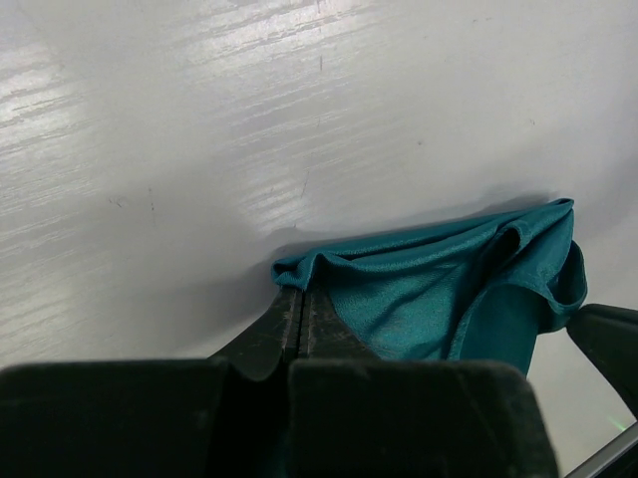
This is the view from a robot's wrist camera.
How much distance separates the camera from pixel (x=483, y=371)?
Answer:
3.3 centimeters.
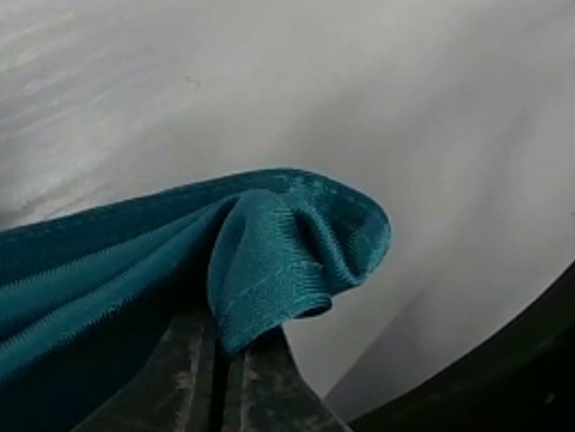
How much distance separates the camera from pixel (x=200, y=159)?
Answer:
20.1 centimeters.
